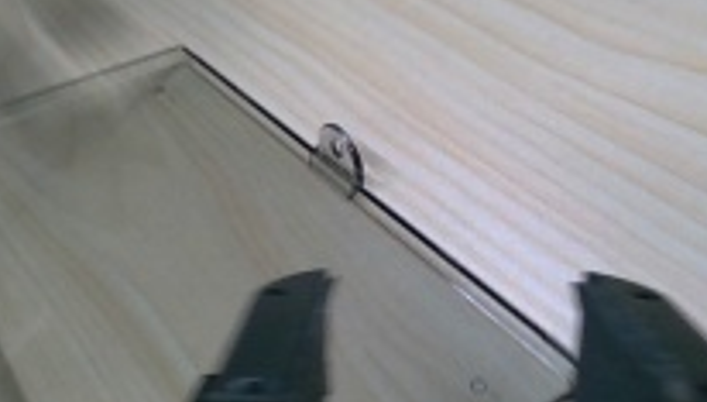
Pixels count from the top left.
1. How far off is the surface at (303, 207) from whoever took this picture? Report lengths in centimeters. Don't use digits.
Twenty centimetres.
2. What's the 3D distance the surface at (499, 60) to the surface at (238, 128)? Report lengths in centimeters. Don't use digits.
Eight centimetres.
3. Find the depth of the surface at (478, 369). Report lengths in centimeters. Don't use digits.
Fifteen centimetres.
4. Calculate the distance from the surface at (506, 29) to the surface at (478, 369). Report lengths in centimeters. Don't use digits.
Eleven centimetres.
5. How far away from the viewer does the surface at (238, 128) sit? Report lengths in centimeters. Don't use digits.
Twenty-three centimetres.
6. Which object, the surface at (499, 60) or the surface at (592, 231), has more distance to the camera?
The surface at (499, 60).
